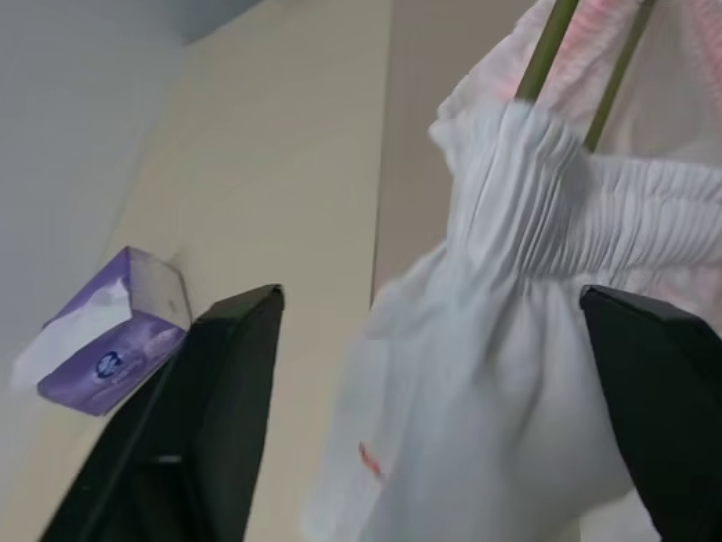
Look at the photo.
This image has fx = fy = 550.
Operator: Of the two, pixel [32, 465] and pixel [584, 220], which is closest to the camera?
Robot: Pixel [584, 220].
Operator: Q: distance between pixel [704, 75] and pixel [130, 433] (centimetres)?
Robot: 17.8 cm.
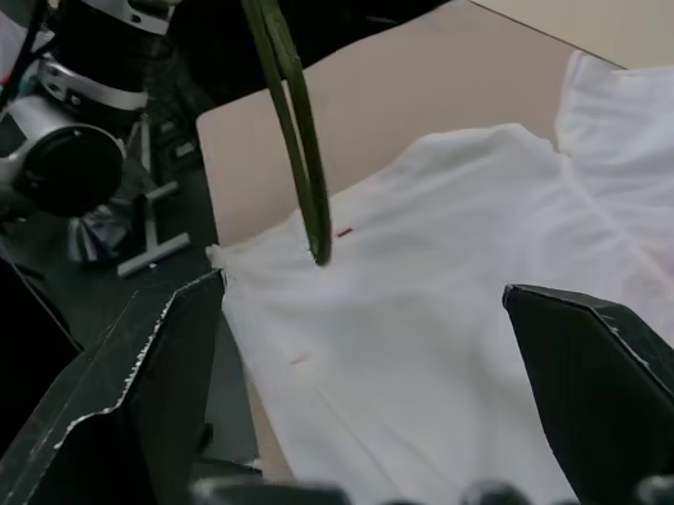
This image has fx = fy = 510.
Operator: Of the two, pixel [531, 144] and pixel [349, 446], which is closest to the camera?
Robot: Pixel [349, 446].
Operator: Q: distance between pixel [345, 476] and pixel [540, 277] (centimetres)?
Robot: 15.4 cm.
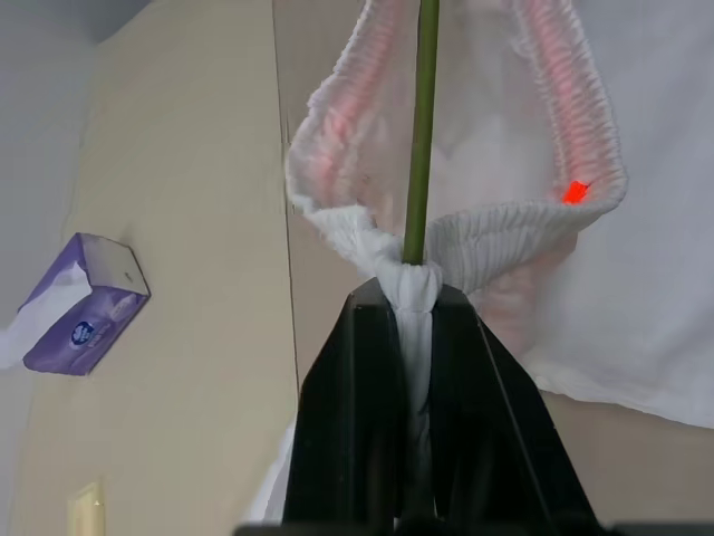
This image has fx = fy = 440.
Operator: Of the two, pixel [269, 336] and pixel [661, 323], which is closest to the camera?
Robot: Pixel [661, 323].
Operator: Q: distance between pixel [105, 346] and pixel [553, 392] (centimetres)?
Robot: 41.6 cm.
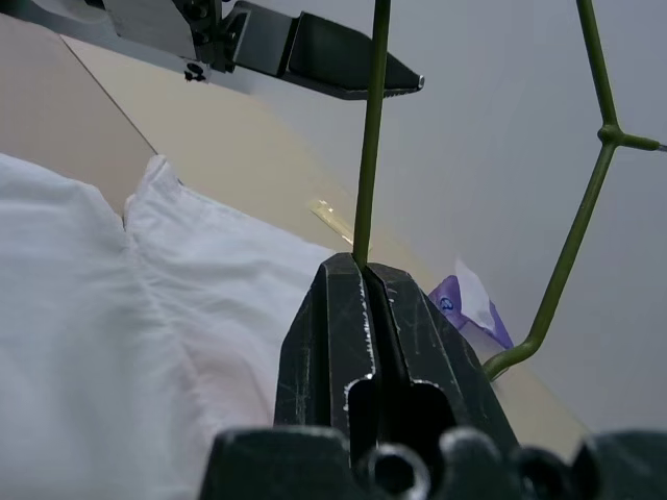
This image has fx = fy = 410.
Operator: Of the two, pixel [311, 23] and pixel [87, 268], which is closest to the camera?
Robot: Pixel [311, 23].
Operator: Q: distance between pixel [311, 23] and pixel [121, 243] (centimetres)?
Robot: 21.7 cm.
